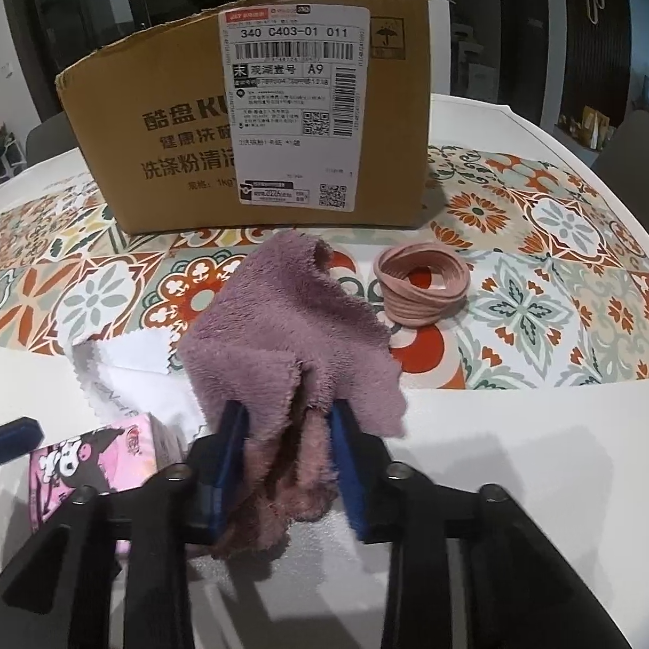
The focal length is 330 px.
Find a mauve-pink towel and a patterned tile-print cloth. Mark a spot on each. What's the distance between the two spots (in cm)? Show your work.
Mauve-pink towel: pixel (282, 343), depth ≈ 13.0 cm
Patterned tile-print cloth: pixel (567, 300), depth ≈ 14.4 cm
Offset across the image ≈ 17.2 cm
Depth offset = 14.4 - 13.0 = 1.4 cm
Total distance = √(offset across the image² + depth offset²) = √(17.2² + 1.4²) = 17.3 cm
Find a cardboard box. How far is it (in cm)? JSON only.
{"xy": [155, 86], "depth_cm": 13.9}
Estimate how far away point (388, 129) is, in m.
0.146
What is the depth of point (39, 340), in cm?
18.5
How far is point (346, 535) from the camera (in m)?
0.098
